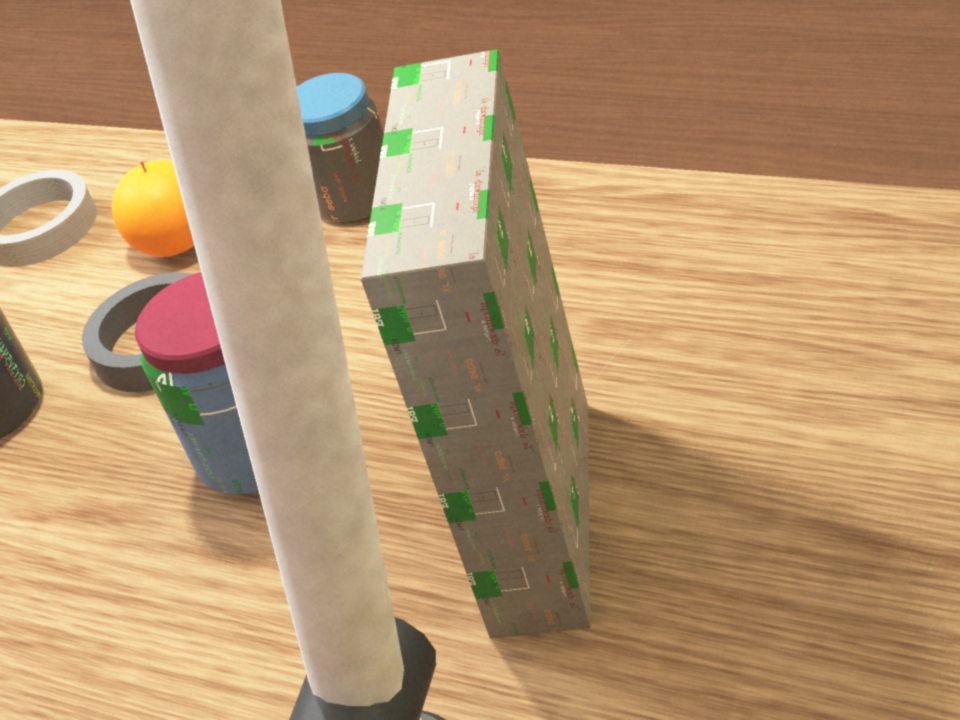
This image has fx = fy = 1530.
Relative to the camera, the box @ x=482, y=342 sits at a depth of 693 millimetres.
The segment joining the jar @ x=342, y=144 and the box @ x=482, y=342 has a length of 453 millimetres.
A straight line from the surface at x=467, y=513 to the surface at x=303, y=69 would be 1937 millimetres long.
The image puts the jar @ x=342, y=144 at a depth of 1110 millimetres.
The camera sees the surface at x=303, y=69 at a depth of 2599 millimetres.
